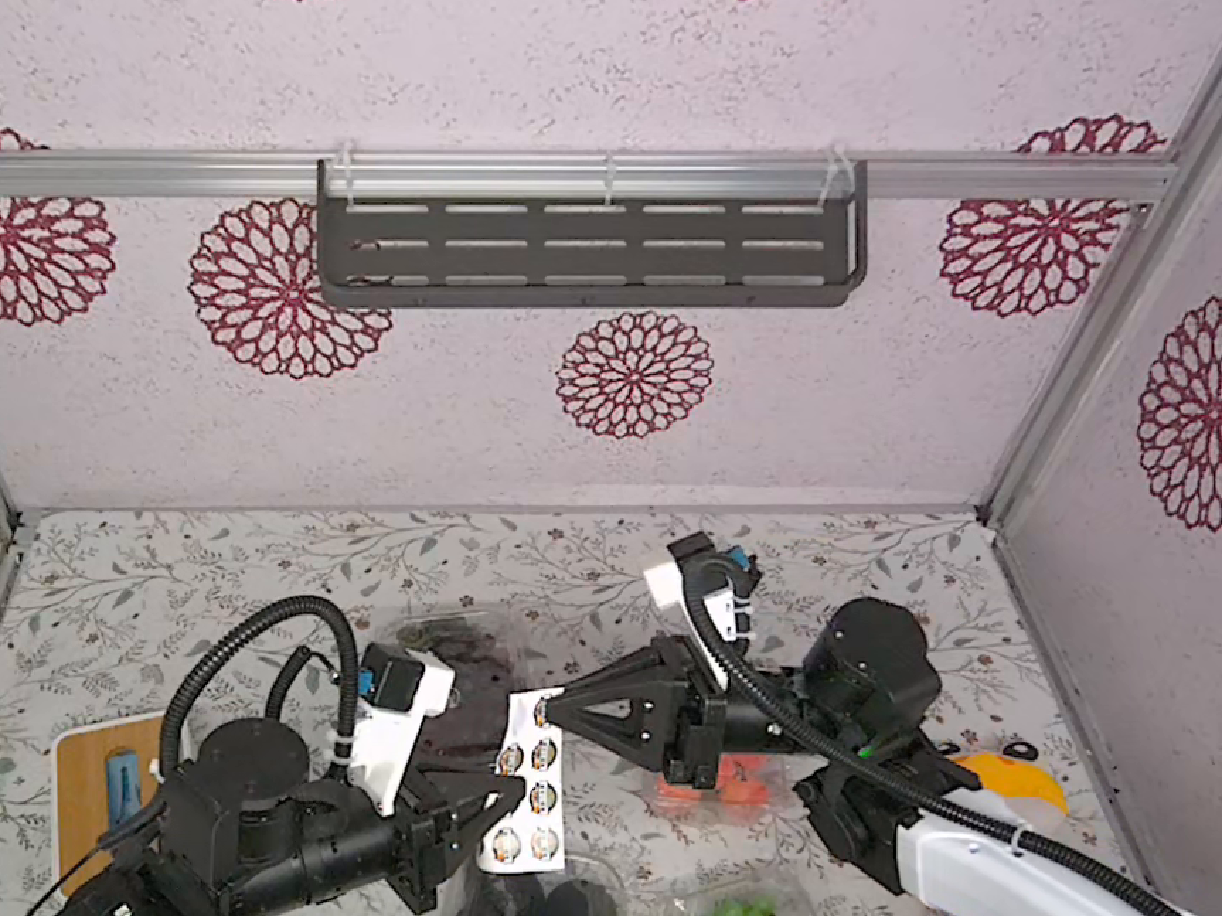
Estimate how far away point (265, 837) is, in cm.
53.5
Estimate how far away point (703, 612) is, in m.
0.541
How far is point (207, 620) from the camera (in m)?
1.141
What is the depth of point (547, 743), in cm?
67.4
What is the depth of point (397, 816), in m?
0.597
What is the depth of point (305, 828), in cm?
59.0
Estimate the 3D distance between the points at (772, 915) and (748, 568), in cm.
39.3
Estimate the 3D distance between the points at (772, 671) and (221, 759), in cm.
34.7
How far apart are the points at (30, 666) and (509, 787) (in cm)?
65.8
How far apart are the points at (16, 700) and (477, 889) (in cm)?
52.6
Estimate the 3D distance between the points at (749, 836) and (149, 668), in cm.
62.4
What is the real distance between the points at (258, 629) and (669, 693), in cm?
26.8
